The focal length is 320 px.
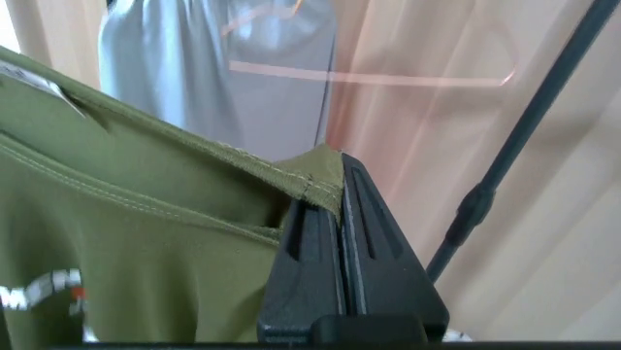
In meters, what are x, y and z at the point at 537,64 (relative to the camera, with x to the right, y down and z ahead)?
(0.388, -0.189, 0.527)

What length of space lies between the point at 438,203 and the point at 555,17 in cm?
40.3

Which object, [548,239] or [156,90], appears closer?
[156,90]

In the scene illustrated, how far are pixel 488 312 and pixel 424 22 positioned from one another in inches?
28.23

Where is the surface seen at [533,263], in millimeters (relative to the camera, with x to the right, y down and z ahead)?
(500, 194, 691)

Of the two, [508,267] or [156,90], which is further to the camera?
[508,267]

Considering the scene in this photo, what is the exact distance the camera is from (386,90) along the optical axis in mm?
660

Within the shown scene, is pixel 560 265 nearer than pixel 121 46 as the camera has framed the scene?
No

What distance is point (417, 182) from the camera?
0.72 meters

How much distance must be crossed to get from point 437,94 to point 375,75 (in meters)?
0.13

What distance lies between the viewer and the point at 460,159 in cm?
65.9

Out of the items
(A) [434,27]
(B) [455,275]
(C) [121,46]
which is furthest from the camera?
(B) [455,275]

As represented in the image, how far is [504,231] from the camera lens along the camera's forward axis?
2.258 feet

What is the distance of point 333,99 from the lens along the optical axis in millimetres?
720

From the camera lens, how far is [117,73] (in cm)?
41.6

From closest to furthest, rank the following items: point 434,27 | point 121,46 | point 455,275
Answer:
point 121,46, point 434,27, point 455,275

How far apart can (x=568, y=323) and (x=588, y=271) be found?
0.524 ft

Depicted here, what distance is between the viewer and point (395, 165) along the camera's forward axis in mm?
729

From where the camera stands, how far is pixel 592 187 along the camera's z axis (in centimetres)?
57.8

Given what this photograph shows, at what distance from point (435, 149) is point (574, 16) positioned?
0.998ft

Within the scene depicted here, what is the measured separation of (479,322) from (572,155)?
19.75 inches

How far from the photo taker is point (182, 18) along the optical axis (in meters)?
0.41

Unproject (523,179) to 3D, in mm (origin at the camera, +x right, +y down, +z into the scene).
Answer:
(430, 6, 623)
